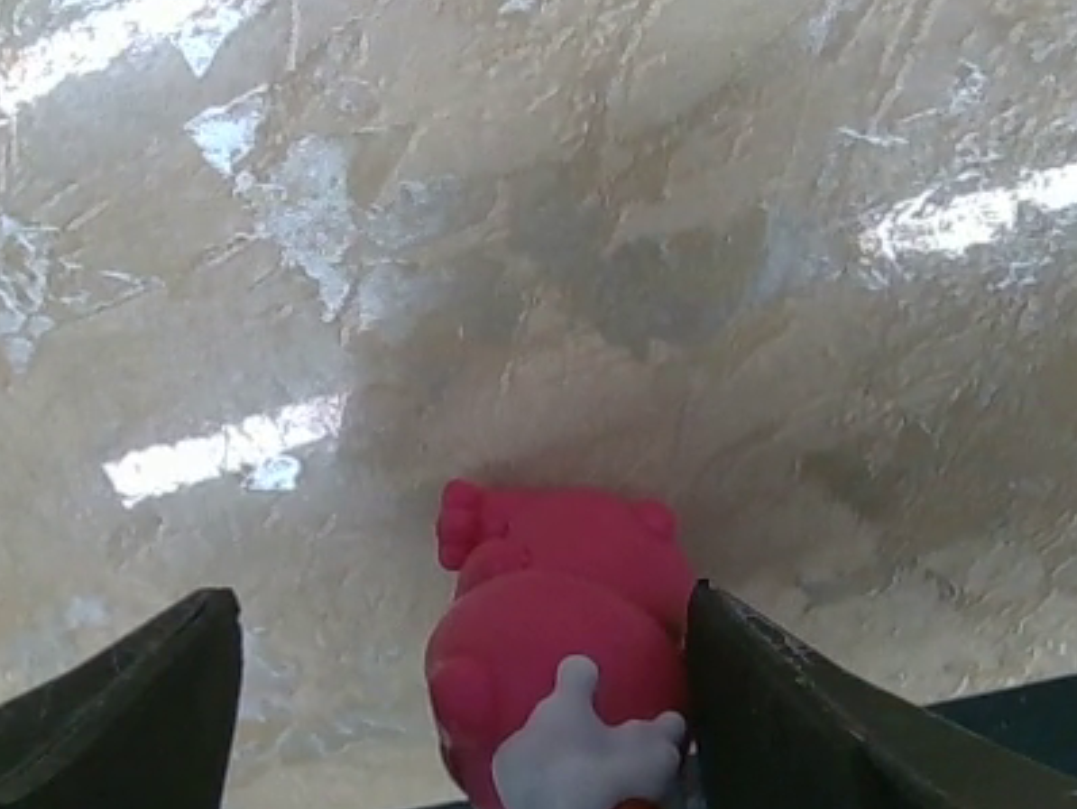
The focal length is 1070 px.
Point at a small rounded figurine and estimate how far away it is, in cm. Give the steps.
Position in the image: (553, 658)
Edge pixels: (431, 690), (685, 706)
Size in the image = sqrt((685 - 431)^2 + (706 - 690)^2) = 255 px
Physical size: about 3.4 cm
Depth = focal length * physical size / size in the image = 1070 * 3.4 / 255 = 14.3 cm
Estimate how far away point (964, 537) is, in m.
0.163
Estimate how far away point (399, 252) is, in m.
0.160
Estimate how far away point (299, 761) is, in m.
0.202
